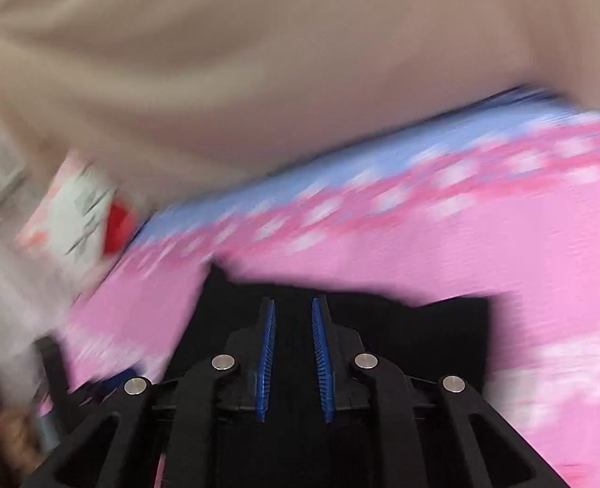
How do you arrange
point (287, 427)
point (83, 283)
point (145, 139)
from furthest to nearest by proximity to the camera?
point (83, 283), point (145, 139), point (287, 427)

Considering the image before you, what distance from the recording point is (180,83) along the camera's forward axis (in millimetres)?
329

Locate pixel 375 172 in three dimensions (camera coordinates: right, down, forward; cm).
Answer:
(10.9, -10.3, 39.3)

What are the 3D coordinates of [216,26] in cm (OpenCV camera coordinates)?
(-9.8, -25.7, 25.7)

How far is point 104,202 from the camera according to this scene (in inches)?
25.50

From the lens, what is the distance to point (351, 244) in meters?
0.329

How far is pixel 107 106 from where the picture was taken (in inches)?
14.85

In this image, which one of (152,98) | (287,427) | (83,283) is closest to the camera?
(287,427)

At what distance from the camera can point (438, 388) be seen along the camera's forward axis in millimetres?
67

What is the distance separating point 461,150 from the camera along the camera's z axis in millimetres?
325

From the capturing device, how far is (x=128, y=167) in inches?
22.53

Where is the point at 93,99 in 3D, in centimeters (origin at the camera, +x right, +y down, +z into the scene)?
(-37.0, -25.7, 36.7)

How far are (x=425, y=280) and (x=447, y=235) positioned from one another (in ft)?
0.185

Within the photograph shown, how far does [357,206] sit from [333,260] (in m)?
0.088

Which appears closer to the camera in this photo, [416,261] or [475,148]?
[416,261]

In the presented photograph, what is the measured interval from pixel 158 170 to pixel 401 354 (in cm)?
57.9

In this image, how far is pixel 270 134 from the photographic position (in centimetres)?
40.5

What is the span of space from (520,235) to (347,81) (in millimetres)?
257

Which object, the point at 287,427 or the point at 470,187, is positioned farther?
the point at 470,187

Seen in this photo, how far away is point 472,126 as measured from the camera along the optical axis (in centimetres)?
33.4

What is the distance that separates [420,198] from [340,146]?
0.179m

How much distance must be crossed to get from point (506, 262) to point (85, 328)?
816 millimetres

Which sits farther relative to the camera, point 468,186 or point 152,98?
point 152,98
